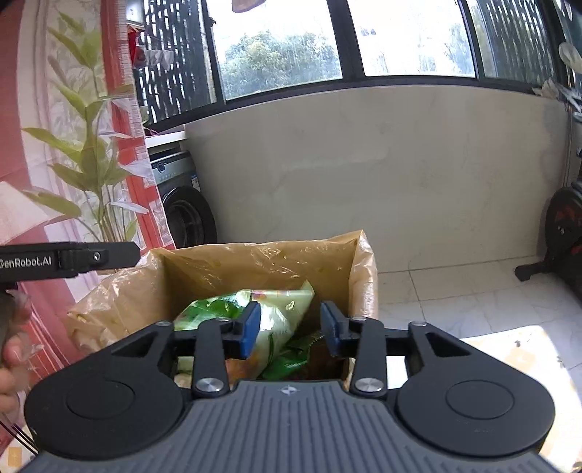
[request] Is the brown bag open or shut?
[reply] Open
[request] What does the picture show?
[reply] A black two-jaw gripper in front of an open brown bag with green and white packaging inside, in a room with a pale wall and windows.
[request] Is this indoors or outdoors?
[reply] Indoors, in a room with windows
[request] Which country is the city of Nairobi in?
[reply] Nairobi is in Kenya.
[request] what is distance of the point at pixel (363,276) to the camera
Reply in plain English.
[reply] From where the picture was taken, the point at pixel (363,276) is about 212 millimeters away.
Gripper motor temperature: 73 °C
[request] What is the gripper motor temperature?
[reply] The gripper motor temperature is 73 °C.
